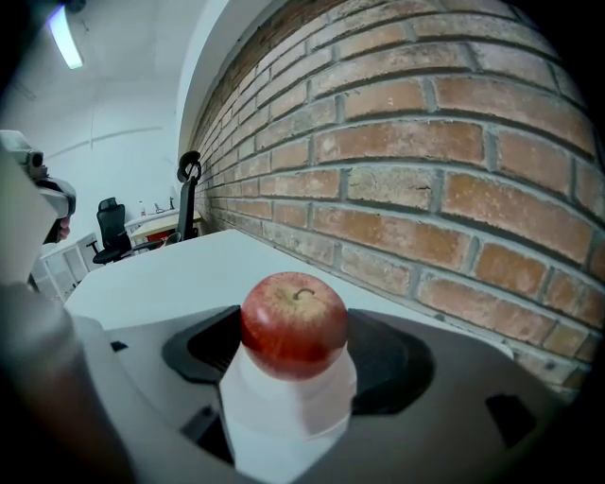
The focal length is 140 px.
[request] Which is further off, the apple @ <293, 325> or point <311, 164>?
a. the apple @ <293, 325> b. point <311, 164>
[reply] b
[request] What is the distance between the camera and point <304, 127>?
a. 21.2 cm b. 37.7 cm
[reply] a
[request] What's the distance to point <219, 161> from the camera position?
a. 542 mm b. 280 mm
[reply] a
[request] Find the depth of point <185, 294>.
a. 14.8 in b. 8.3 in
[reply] b
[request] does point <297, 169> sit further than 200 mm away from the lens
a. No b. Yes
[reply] b
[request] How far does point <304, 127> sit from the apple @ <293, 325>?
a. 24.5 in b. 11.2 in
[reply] b
